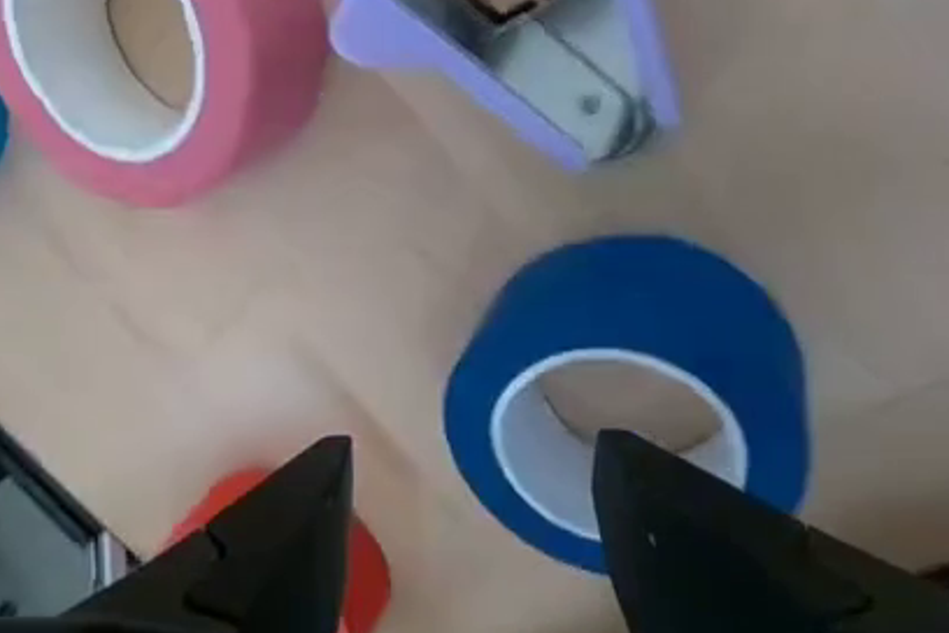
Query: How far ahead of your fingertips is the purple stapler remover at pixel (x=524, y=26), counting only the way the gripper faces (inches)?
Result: 0.8 in
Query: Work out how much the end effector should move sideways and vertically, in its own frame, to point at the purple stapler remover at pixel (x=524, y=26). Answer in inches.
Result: 0.3 in to the right; 2.3 in up
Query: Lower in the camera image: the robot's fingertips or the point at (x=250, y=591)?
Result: the point at (x=250, y=591)
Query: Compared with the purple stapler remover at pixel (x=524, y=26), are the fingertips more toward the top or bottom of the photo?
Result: bottom
